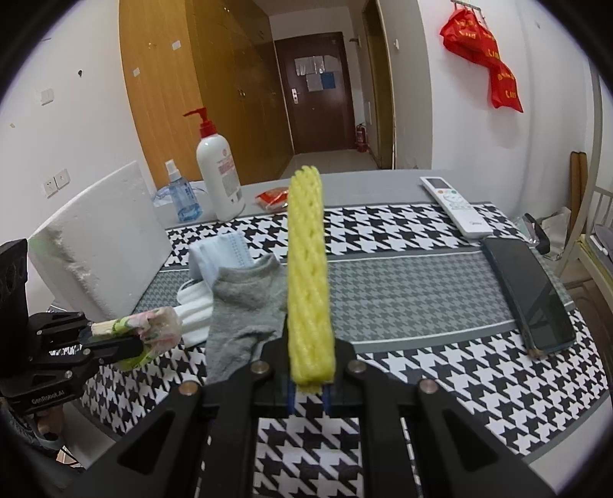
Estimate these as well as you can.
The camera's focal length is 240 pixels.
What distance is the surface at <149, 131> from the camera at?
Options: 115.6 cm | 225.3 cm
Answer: 115.6 cm
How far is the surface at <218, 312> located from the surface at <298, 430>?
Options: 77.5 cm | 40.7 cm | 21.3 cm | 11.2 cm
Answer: 11.2 cm
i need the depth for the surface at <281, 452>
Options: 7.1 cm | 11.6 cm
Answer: 11.6 cm
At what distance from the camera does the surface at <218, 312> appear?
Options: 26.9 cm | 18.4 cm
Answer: 18.4 cm
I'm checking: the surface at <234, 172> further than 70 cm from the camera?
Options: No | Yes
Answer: No
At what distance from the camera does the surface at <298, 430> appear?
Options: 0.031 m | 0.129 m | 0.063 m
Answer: 0.129 m
